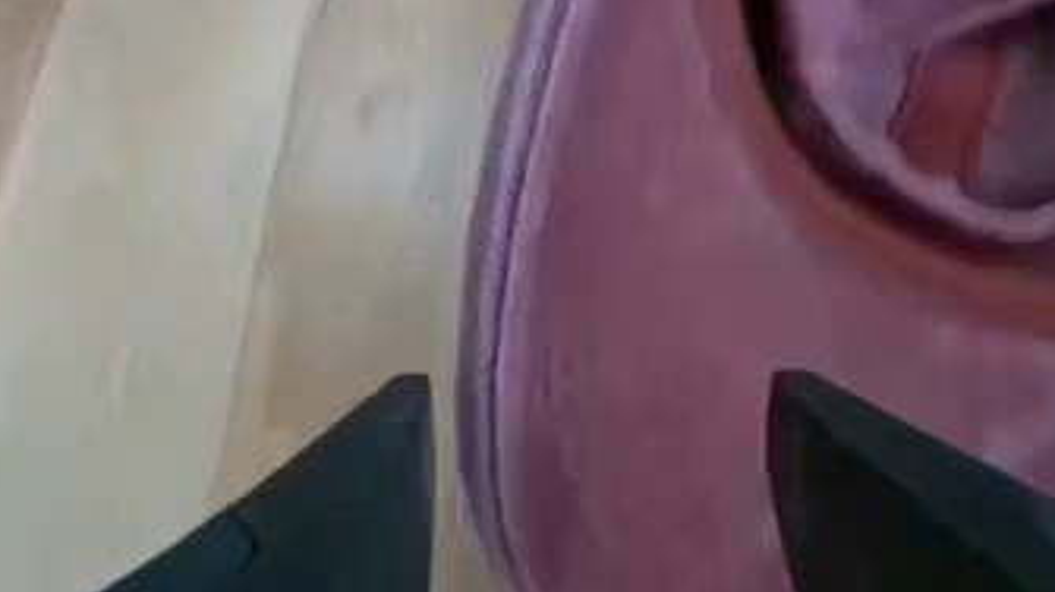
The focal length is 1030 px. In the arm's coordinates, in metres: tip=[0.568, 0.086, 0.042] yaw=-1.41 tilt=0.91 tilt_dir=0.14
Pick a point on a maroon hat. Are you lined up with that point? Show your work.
Maroon hat: pixel (1043, 146)
Spot straight below the gripper: (597, 503)
Offset right in the image ~ 0.081 m
Offset up in the image ~ 0.067 m
Image right, in the arm's axes = (cos(yaw), sin(yaw)) = (cos(-1.41), sin(-1.41)) = (0.160, -0.987)
Image up, in the arm's axes = (-sin(yaw), cos(yaw)) = (0.987, 0.160)
Move = offset right * image right + offset up * image up = 0.081 * (0.160, -0.987) + 0.067 * (0.987, 0.160) = (0.079, -0.069) m
Goal = tip + move = (0.568, 0.086) + (0.079, -0.069) = (0.647, 0.017) m
Distance to move = sqrt(0.079**2 + (-0.069)**2) = 0.105 m
Lined up (within 0.02 m)? 0.105 >= 0.02, so no
